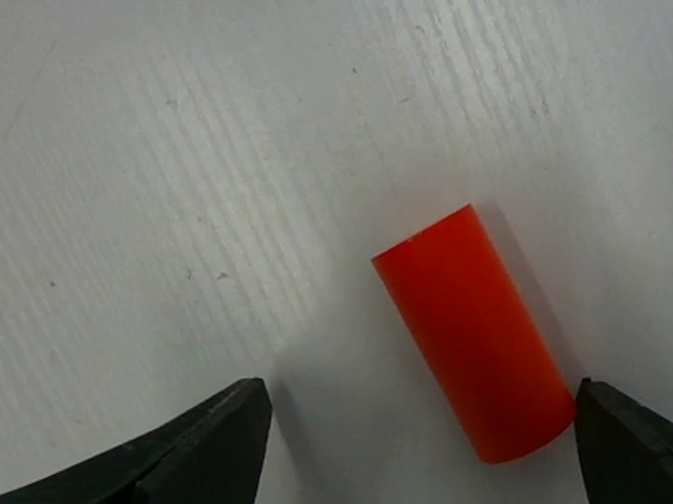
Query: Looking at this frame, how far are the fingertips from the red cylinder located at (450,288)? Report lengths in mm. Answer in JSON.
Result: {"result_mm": 34}
